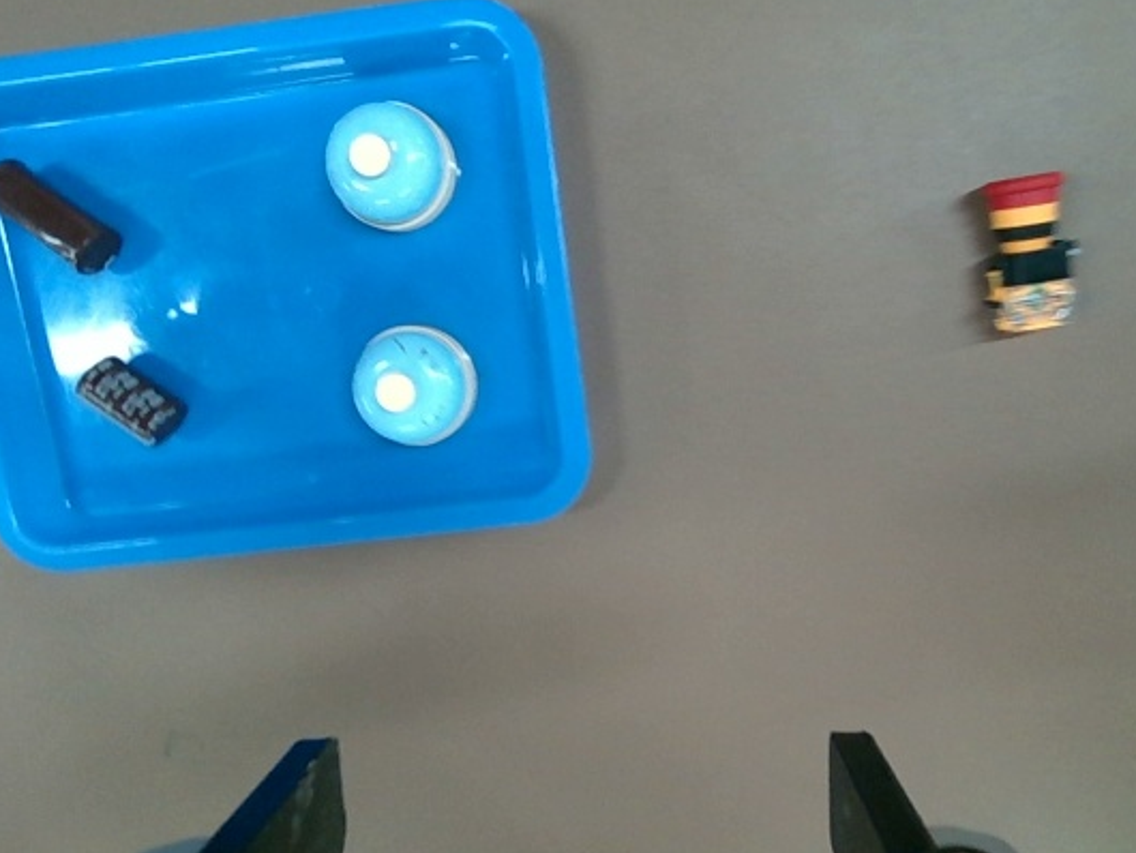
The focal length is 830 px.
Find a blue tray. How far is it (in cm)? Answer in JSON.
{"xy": [245, 294], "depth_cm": 45.2}
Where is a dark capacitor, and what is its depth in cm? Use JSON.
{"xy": [7, 187], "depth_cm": 41.8}
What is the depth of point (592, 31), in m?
0.42
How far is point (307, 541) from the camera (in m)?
0.44
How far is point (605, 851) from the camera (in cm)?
50.6
